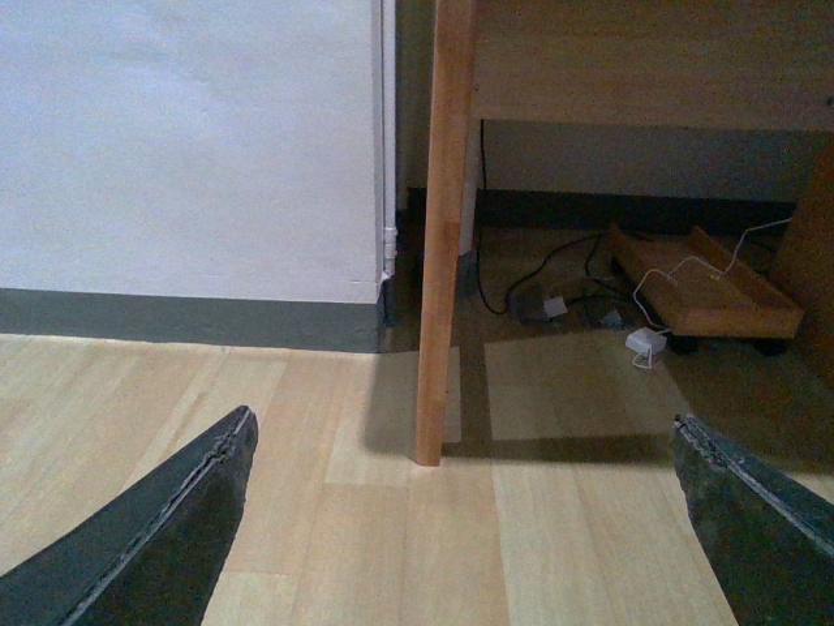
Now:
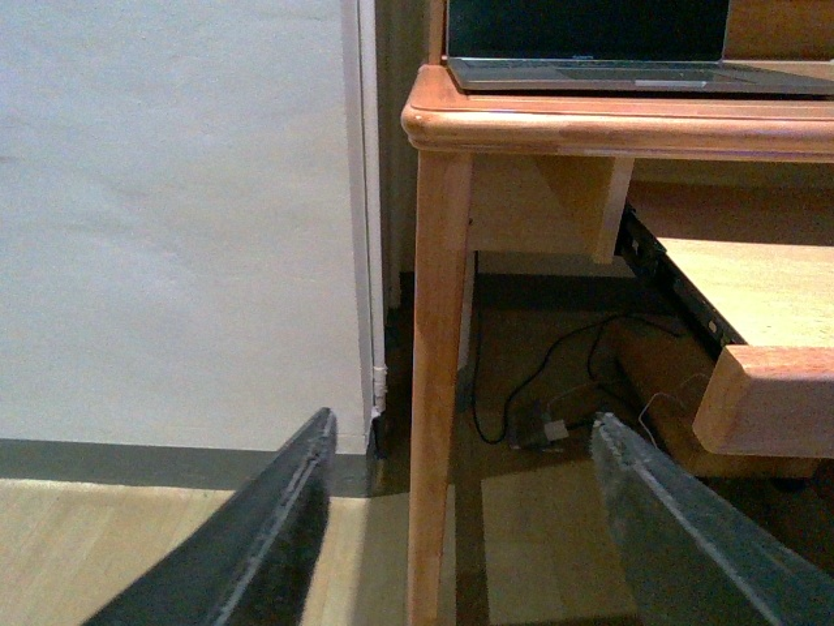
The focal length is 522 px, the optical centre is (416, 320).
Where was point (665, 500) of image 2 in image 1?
on the gripper
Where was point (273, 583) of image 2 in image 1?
on the gripper
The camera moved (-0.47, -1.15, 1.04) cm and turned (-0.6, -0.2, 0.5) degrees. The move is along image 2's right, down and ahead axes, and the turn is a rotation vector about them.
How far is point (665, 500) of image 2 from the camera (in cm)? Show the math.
In image 1: it moves with the camera, so can't triangulate
Depth ≈ 7.6 cm
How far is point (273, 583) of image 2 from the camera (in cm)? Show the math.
In image 1: it moves with the camera, so can't triangulate
Depth ≈ 6.9 cm
